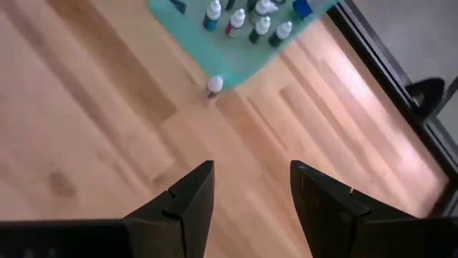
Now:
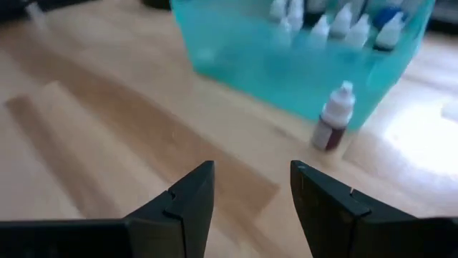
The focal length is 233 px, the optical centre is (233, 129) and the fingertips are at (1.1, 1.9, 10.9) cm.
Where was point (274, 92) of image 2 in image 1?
[194, 49]
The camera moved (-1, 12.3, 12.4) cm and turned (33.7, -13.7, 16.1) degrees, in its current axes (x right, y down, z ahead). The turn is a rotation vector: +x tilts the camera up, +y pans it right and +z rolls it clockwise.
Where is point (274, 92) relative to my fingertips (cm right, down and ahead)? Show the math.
Same point in image 1: (194, 49)
Lens distortion: small
Corrected for the turn = (194, 49) rotated by (-33.7, 13.7, -16.1) degrees = (251, 195)
Disparity in y = 195 − 92 = 103 px
Pixels from centre = 195 − 129 = 66 px
Depth = (focal length × move down − pixels from centre × move ahead) / disparity = (233 × 12.3 − 66 × 12.4) / 103 = (2865.9 − 818.4) / 103 = 2047.5 / 103 = 19.9 cm
Right of the camera = (x − centre x) × depth / focal length = (274 − 233) × 19.9 / 233 = 3.5 cm
Down from the camera = (y − centre y) × depth / focal length = (92 − 129) × 19.9 / 233 = -3.2 cm
Offset = (right, down, depth) − fingertips = (3.5, -3.2, 19.9) − (1.1, 1.9, 10.9) = (2.4, -5.1, 9.0) cm
Between the fingers? no
